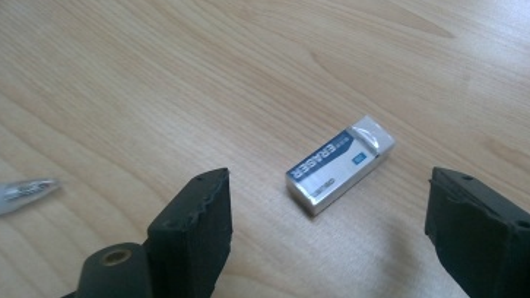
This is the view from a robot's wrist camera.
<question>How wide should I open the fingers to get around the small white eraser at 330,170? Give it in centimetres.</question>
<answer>1.9 cm</answer>
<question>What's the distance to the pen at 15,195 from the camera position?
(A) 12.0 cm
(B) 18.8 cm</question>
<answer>(A)</answer>
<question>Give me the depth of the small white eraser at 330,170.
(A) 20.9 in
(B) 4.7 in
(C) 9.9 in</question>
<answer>(B)</answer>
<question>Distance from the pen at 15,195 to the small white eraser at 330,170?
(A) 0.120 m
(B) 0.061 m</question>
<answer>(A)</answer>
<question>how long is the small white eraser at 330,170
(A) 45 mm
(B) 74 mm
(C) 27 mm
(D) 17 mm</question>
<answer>(A)</answer>
